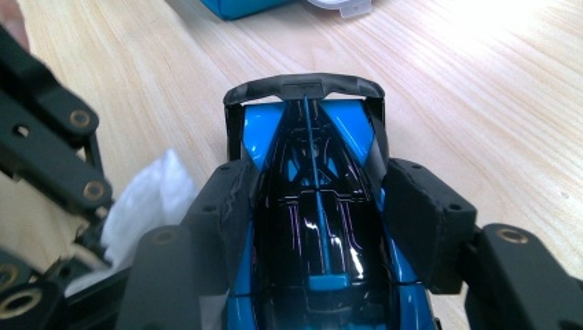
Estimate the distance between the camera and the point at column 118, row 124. 6.4 in
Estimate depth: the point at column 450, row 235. 2.6 in
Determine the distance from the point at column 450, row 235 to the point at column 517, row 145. 4.7 in
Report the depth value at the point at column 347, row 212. 3.2 in
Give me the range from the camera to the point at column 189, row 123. 6.4 in
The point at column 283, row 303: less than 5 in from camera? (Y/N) Y
